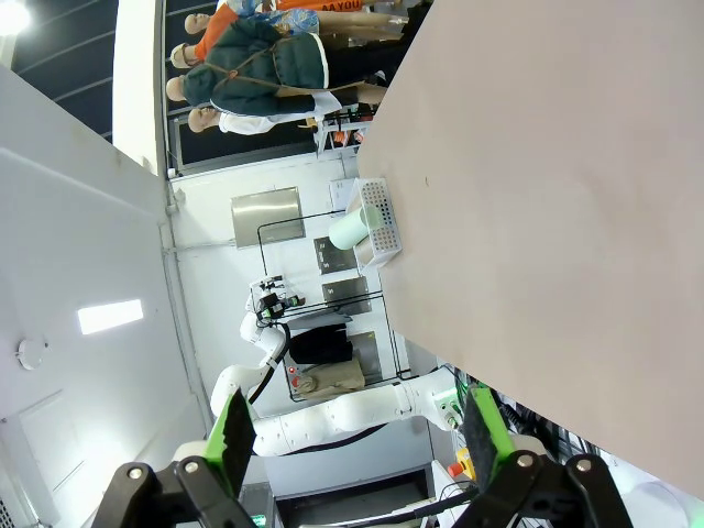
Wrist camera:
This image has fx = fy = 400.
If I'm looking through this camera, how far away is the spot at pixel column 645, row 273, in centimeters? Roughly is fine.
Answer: around 26 centimeters
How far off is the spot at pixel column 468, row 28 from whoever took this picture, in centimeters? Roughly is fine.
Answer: around 43 centimeters
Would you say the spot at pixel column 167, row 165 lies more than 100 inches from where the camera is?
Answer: yes
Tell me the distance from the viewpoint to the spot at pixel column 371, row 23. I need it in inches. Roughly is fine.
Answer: around 82 inches
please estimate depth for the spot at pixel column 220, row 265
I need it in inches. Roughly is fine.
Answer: around 163 inches
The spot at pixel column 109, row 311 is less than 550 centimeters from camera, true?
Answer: yes
